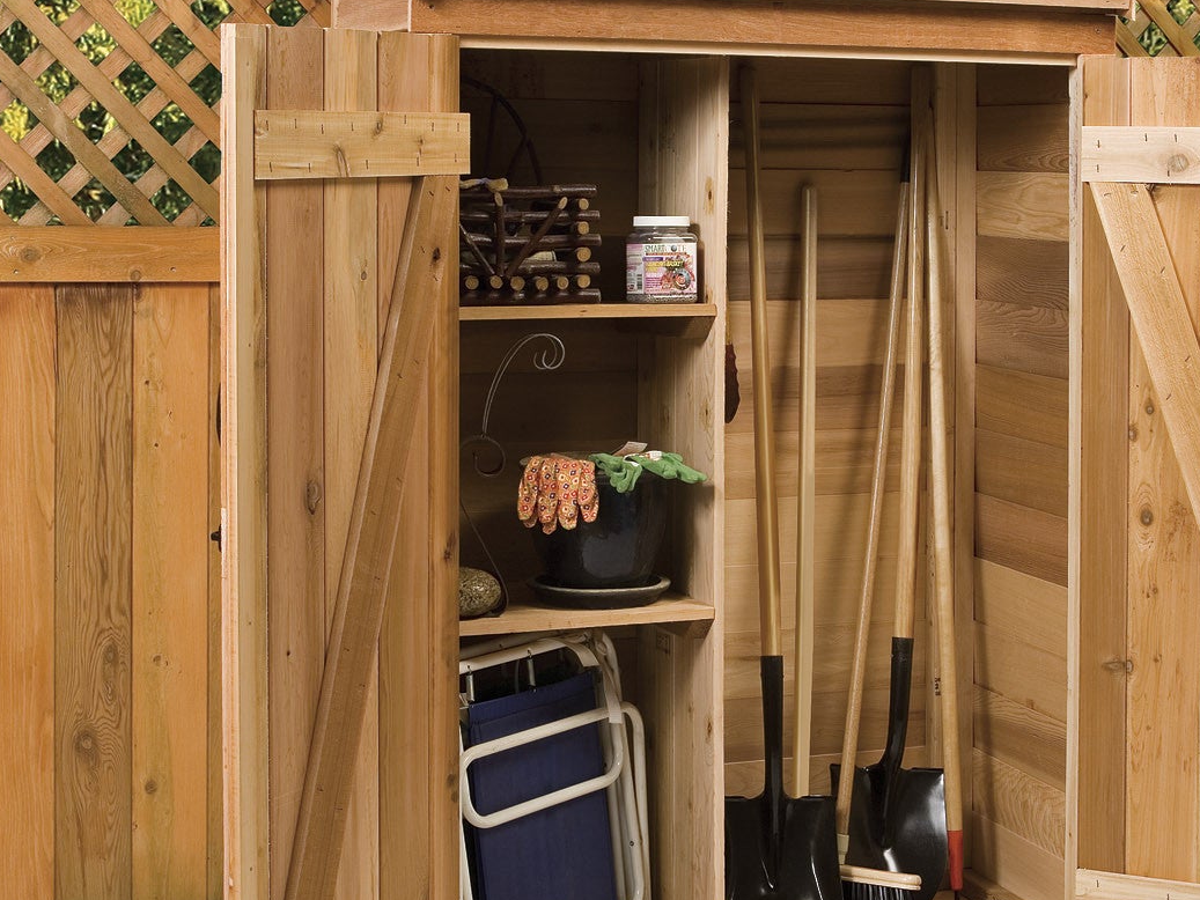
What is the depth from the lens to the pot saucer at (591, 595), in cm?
386.5
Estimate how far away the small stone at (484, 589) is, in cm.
378.7
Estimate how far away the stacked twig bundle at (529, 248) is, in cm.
378.3
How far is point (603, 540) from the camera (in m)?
3.854
